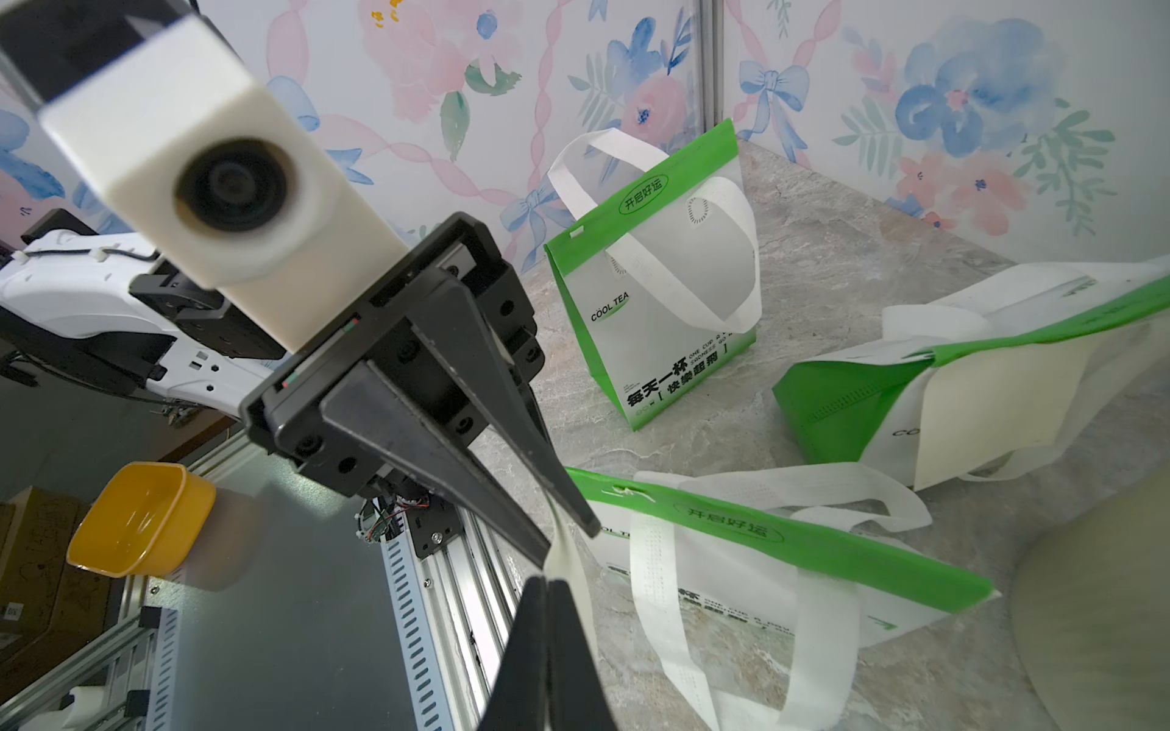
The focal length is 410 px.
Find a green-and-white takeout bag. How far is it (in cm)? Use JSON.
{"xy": [701, 541], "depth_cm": 23.6}
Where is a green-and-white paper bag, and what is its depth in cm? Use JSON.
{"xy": [655, 257], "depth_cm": 39.0}
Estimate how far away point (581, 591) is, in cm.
9.7
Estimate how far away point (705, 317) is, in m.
0.371
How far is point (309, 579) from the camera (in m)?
0.569
